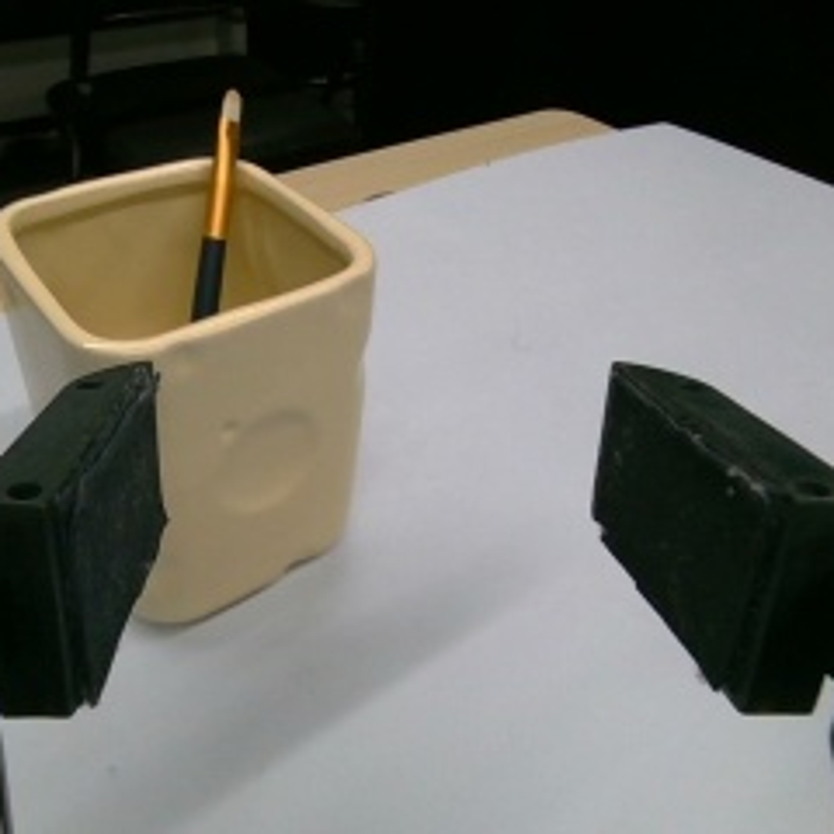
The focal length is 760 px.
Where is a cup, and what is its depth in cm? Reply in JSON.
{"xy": [192, 390], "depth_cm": 17.0}
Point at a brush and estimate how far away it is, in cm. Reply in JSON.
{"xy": [217, 210], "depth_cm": 22.2}
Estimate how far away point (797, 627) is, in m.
0.07
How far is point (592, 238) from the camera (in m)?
0.43
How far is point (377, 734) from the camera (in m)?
0.21
